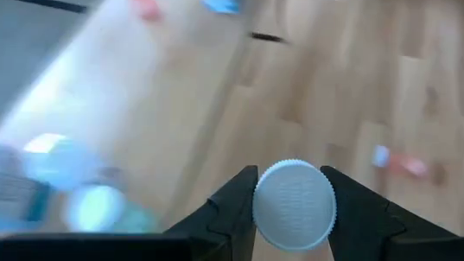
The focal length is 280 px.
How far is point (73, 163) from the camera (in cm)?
17.6
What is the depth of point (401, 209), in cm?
7.1
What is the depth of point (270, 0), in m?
0.542
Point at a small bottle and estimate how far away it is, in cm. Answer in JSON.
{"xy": [401, 163], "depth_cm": 37.6}
